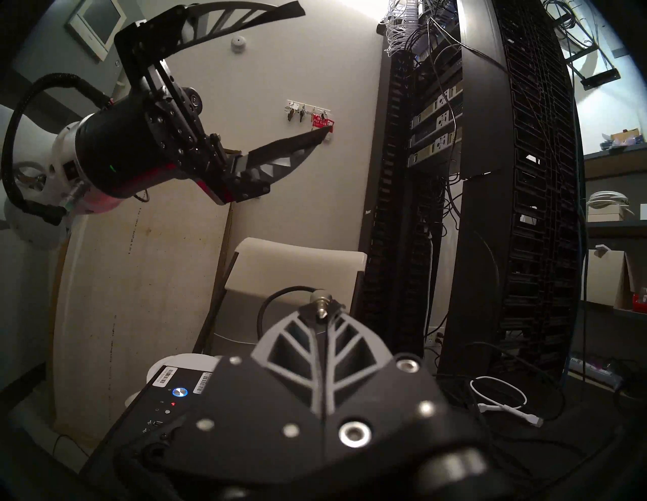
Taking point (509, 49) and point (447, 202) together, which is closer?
point (509, 49)

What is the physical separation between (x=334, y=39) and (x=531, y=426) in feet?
5.297

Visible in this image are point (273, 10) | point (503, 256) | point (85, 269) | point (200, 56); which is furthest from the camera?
point (200, 56)

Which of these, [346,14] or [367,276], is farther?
[346,14]

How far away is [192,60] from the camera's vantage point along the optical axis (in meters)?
1.012

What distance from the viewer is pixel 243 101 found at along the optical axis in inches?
42.29

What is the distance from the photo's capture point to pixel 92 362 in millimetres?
727

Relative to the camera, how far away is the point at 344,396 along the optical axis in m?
0.064

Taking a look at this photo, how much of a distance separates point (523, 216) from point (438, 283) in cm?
91.8

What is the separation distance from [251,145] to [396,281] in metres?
0.893

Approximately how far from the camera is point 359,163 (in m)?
1.197

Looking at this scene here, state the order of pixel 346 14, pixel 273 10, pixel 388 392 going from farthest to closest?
1. pixel 346 14
2. pixel 273 10
3. pixel 388 392

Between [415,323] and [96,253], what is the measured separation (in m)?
1.372

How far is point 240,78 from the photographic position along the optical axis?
3.496ft

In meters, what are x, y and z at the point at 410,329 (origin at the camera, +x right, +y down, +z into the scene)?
(0.423, 0.397, 1.105)

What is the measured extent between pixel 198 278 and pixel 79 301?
1.552 feet

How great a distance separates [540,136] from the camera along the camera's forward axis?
0.435 meters

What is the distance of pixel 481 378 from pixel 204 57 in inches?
60.47

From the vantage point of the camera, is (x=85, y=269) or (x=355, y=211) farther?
(x=355, y=211)

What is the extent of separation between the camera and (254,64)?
3.534 feet

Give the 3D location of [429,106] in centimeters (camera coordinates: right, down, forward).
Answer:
(44.0, -55.8, 92.5)

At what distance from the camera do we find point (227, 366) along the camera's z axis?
0.230ft

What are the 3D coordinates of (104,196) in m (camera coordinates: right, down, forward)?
(-0.162, -0.036, 0.161)
